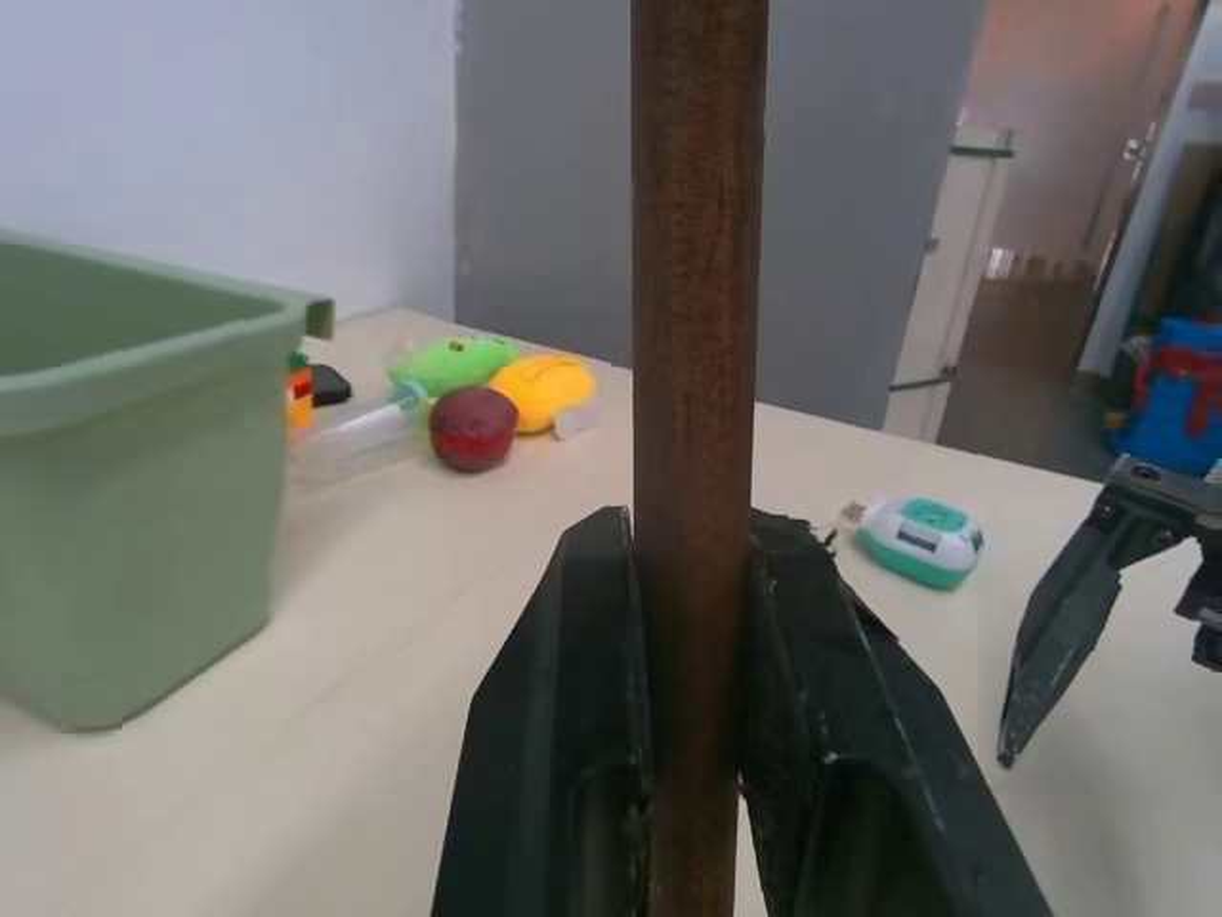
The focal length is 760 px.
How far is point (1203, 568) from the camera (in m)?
0.186
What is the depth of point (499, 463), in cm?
49.9
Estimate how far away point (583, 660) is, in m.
0.065
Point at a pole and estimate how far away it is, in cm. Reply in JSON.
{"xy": [697, 48], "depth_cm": 6.4}
